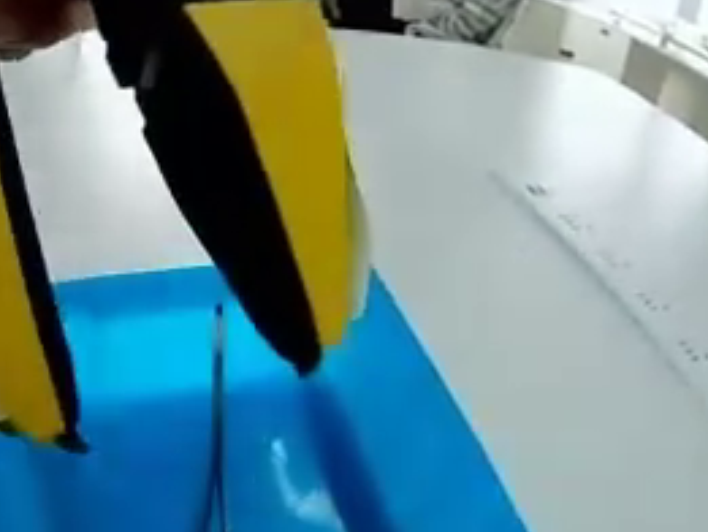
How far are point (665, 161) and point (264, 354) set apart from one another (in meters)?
0.598

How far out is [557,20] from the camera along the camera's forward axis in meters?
3.286

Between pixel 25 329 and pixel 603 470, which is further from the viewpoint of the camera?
pixel 603 470

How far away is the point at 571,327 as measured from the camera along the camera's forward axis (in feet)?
0.944

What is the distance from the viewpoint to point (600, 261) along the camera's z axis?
0.354 metres

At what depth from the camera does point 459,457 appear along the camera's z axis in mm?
144

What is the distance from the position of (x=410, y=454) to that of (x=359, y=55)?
59.0 cm

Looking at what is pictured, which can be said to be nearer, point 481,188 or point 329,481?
point 329,481

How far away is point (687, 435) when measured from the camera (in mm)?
240

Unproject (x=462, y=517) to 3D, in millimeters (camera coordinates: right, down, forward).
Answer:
(31, 64, 140)

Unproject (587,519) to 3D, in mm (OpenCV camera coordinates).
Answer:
(93, 89, 190)

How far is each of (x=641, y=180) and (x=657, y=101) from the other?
2694 millimetres

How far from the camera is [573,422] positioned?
0.759 ft

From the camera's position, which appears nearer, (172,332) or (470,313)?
(172,332)

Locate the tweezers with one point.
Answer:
(221,481)

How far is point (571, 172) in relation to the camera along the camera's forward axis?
476mm

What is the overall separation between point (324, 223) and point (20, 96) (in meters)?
0.484

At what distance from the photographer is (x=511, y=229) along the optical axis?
1.180 ft
